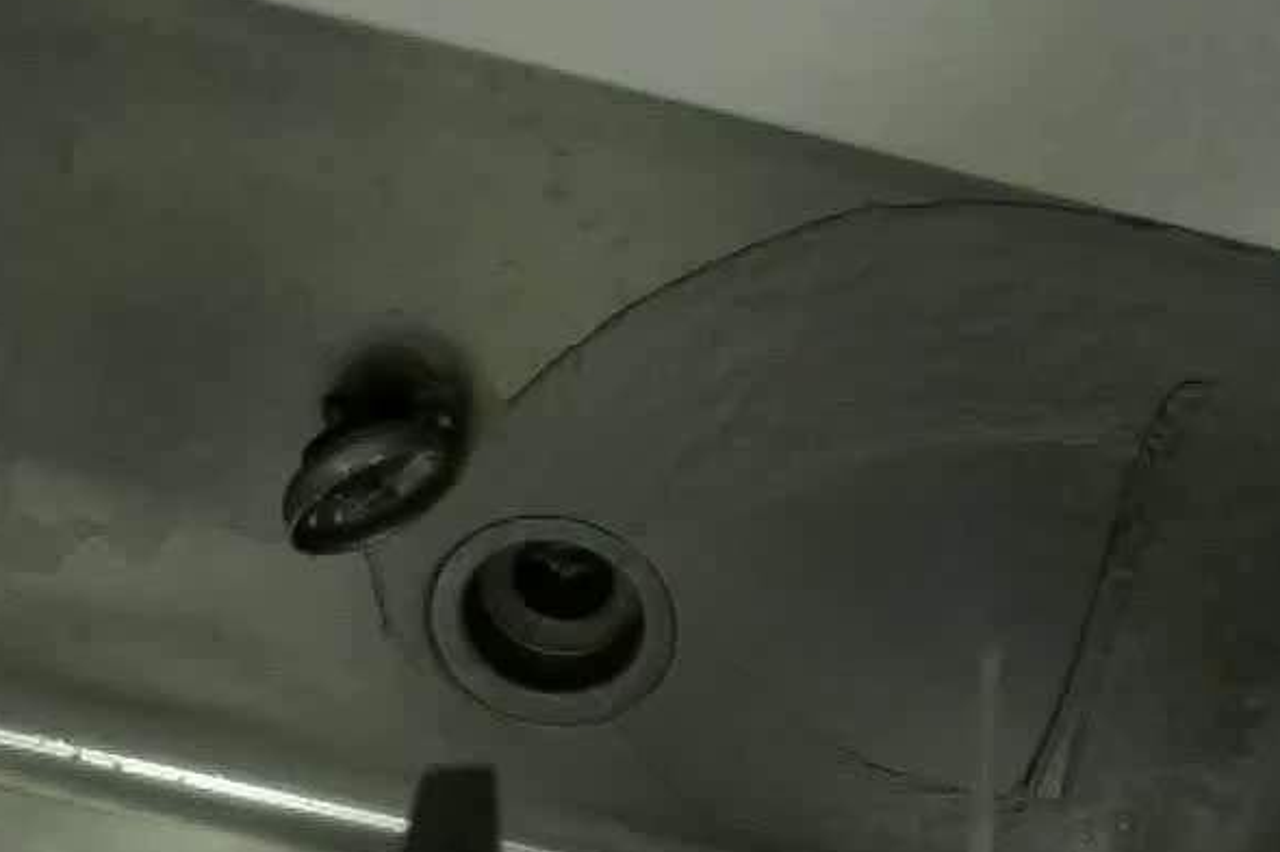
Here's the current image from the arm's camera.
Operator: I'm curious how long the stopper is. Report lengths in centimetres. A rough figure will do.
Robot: Measured end to end, the stopper is approximately 10 centimeters.
